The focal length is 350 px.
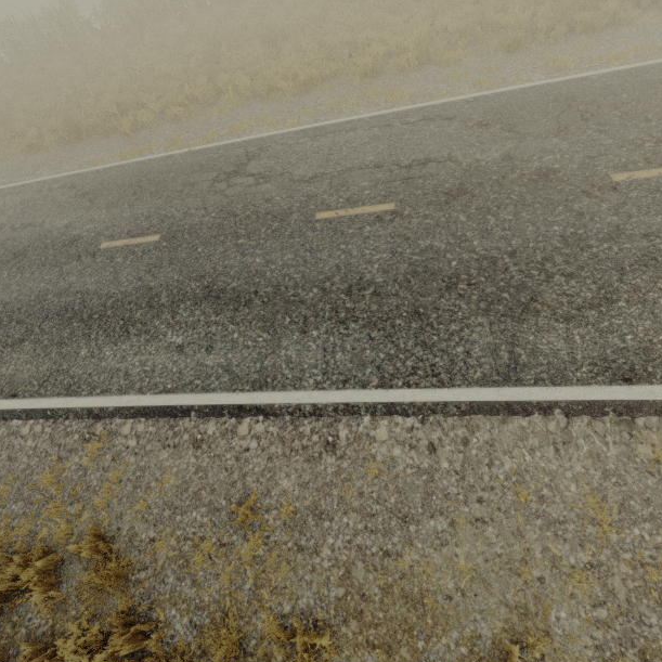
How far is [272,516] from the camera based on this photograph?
14.2 feet

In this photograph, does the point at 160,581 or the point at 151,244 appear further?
the point at 151,244

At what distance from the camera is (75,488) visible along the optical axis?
5.08 m

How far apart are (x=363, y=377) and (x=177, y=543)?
320cm

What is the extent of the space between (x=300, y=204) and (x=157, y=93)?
9.86 meters

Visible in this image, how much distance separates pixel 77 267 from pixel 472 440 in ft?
27.5

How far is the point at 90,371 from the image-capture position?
5944 millimetres

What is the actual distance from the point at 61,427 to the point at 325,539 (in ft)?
15.4

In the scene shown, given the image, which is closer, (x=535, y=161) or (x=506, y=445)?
(x=506, y=445)

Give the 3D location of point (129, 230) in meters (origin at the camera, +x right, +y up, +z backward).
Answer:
(-4.58, 2.29, -7.78)

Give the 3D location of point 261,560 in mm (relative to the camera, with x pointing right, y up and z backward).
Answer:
(-824, -2714, -4122)

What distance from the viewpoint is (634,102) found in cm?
661

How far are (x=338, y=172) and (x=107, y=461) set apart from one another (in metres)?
6.71

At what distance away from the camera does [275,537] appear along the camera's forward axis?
4.22 metres

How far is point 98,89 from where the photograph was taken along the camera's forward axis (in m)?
13.8

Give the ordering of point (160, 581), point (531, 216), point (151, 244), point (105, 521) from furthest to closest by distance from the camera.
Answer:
point (151, 244), point (531, 216), point (105, 521), point (160, 581)

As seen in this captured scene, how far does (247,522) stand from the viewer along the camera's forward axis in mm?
4369

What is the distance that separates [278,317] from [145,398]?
8.04 ft

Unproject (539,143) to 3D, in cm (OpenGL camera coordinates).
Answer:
(389, 352, -651)

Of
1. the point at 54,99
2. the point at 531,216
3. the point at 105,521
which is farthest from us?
the point at 54,99

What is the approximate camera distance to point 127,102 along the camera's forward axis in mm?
12027

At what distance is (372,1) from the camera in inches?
491
